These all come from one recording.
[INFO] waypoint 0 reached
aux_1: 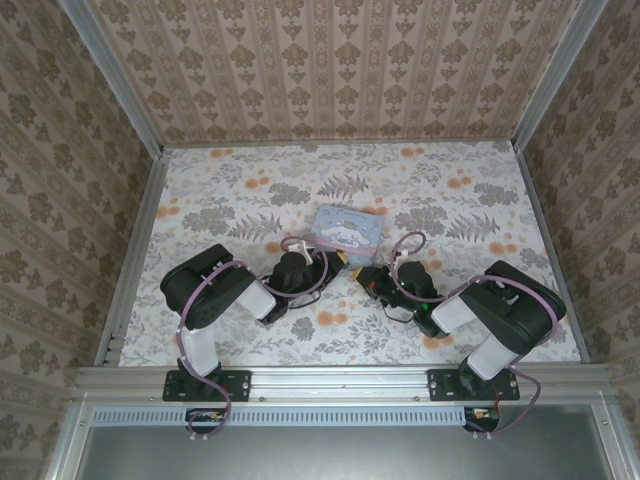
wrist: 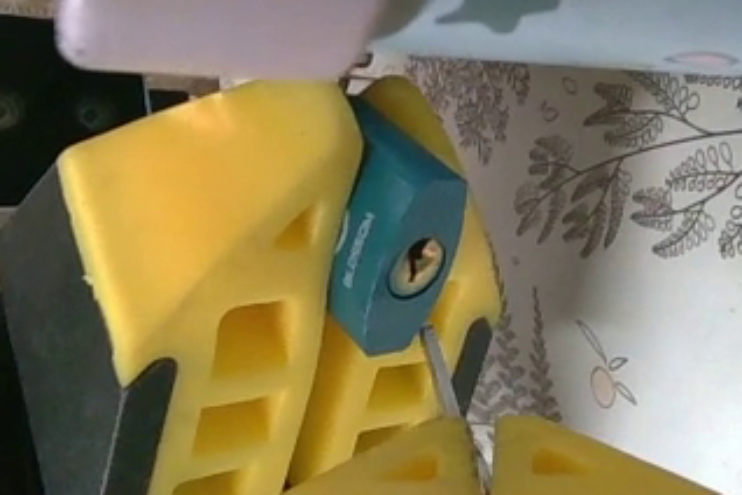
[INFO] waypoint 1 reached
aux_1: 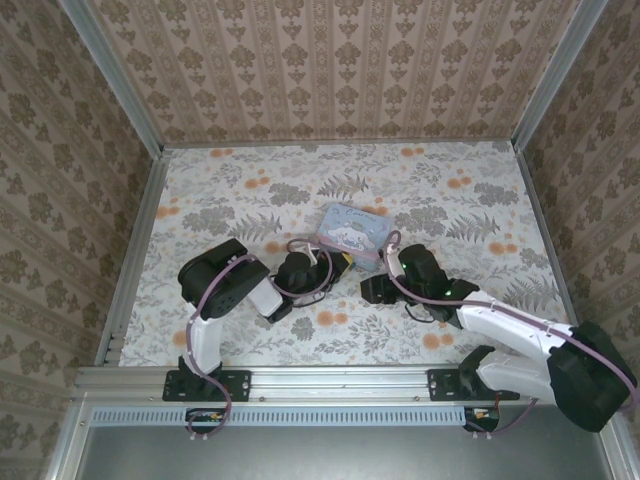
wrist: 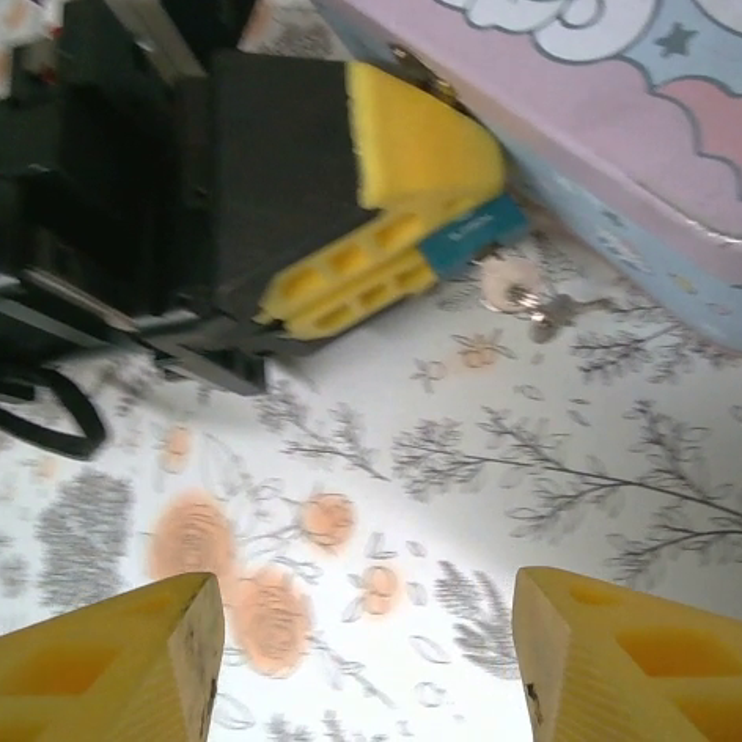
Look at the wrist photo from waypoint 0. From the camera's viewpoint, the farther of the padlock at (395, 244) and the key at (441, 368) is the key.
